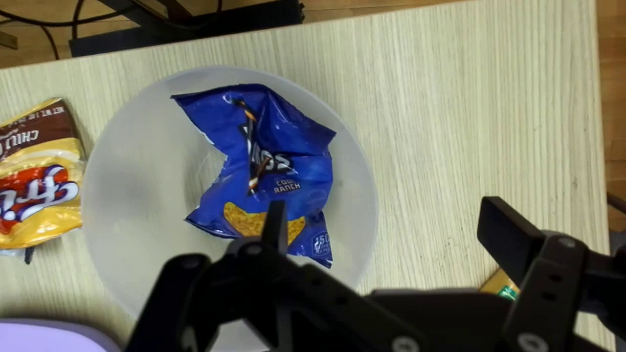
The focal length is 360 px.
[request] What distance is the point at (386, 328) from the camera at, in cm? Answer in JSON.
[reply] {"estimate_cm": 7}
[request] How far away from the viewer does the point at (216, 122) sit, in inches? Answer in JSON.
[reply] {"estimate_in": 10}
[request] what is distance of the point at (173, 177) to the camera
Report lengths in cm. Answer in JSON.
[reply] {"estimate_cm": 32}
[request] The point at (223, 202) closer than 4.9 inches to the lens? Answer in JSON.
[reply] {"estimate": false}
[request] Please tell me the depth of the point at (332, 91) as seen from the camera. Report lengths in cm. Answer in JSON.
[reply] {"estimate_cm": 32}
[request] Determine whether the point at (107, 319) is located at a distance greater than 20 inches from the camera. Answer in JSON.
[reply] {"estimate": false}
